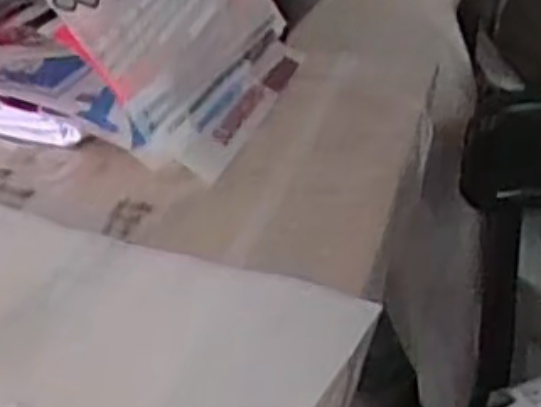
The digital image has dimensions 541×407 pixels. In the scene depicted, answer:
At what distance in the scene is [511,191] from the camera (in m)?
0.953

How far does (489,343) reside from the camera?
3.586 feet

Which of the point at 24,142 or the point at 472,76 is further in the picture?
the point at 472,76

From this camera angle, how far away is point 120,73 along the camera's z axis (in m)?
0.680

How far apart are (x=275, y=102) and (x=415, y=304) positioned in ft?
1.103

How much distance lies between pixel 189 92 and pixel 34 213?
0.155 m

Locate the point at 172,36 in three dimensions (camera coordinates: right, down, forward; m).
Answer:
(-0.073, -0.124, 0.746)

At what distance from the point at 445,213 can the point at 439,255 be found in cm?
6.0

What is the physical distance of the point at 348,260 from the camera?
0.665 meters

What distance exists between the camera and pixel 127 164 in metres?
0.668

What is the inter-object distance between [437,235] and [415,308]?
0.100 metres

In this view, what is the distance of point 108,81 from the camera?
2.220 feet

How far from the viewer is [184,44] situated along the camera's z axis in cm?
75.3

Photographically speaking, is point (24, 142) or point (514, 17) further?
point (514, 17)

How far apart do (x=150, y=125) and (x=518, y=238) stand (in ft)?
1.561

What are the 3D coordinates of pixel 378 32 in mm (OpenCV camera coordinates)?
(129, -202, 1187)

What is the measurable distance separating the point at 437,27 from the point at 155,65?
0.644m

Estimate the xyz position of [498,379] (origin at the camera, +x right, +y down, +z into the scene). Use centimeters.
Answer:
(26.3, 20.3, 112.7)

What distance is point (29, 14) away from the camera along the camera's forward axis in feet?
2.202

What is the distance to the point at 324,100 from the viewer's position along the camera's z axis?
2.604 feet
